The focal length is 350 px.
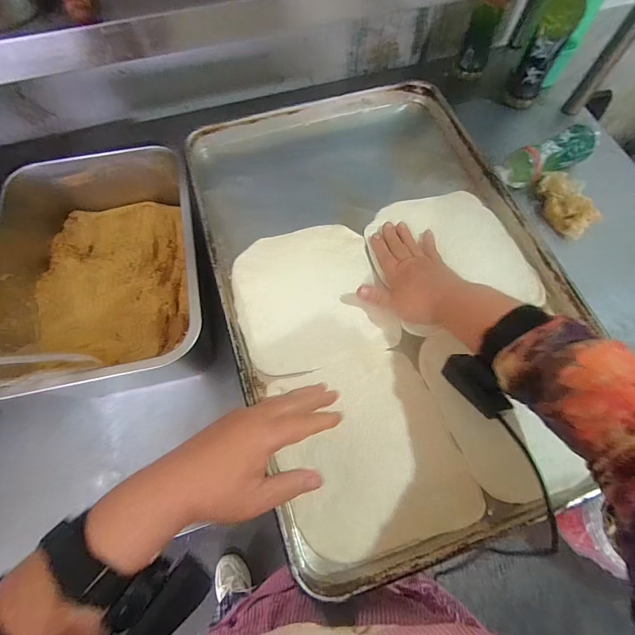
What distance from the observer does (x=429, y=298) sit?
1.225 feet

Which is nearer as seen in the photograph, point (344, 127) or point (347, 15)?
point (344, 127)

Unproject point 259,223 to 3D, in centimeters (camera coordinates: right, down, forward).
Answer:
(-8.2, -13.4, 49.6)

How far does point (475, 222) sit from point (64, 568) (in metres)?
0.545

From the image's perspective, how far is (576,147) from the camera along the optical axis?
65.2cm

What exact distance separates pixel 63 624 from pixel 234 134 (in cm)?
56.5

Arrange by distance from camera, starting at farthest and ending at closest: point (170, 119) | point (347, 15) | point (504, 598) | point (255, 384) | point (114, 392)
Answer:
1. point (504, 598)
2. point (170, 119)
3. point (347, 15)
4. point (114, 392)
5. point (255, 384)

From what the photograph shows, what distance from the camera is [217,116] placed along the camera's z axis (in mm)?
850

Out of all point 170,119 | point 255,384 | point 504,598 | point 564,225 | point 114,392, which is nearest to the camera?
point 255,384

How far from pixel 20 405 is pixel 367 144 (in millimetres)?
665

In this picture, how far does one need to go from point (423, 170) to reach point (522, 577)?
122.5 centimetres

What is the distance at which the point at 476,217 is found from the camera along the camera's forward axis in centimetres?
48.9

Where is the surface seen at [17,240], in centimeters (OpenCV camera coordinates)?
(-42.2, -10.8, 49.4)

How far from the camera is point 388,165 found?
1.750 ft

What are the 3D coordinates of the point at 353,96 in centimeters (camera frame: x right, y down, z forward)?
(5.8, -35.4, 56.1)

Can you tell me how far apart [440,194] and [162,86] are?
63.6 cm

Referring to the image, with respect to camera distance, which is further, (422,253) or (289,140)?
(289,140)

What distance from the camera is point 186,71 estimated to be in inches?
28.89

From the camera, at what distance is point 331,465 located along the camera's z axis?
36.7 centimetres

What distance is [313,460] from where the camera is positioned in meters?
0.368

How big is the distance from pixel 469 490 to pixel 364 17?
0.895 m

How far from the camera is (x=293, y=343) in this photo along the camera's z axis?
0.419 m

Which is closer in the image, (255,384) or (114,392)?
(255,384)
